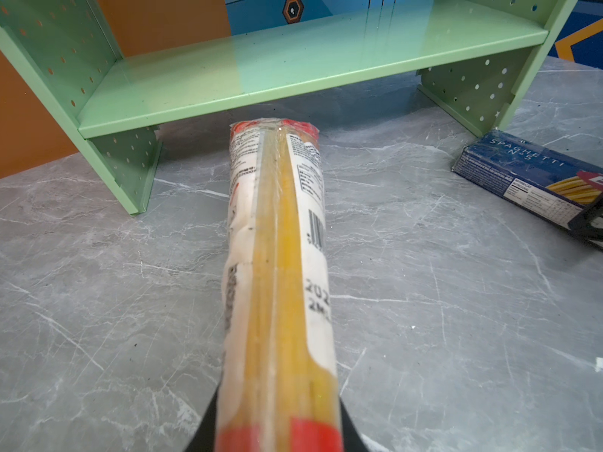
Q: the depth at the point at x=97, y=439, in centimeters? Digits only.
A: 18.5
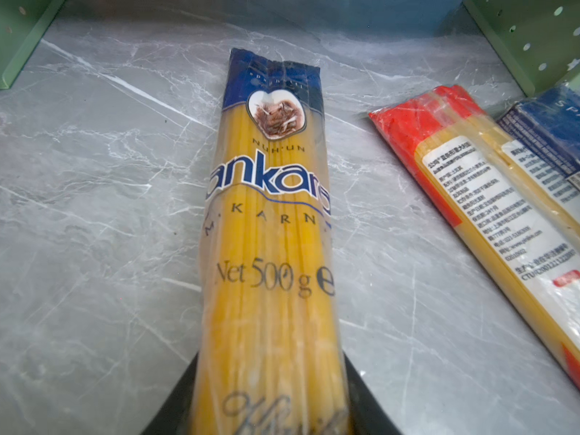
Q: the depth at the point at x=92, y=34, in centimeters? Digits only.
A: 23.1
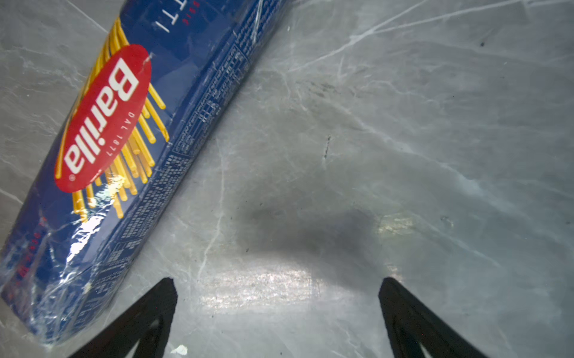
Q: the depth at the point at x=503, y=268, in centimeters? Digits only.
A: 11.3
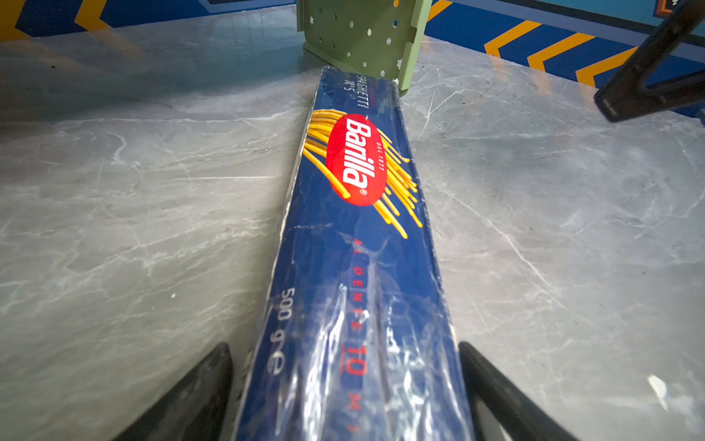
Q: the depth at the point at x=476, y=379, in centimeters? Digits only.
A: 8.1
